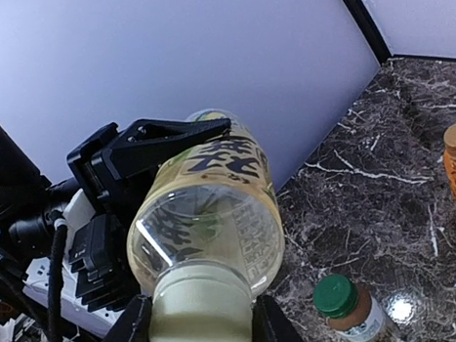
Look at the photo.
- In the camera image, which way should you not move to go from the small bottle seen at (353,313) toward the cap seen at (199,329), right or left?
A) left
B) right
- B)
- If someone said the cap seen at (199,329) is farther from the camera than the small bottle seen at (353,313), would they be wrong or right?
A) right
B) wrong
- B)
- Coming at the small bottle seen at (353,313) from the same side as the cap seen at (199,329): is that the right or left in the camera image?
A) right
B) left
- B)
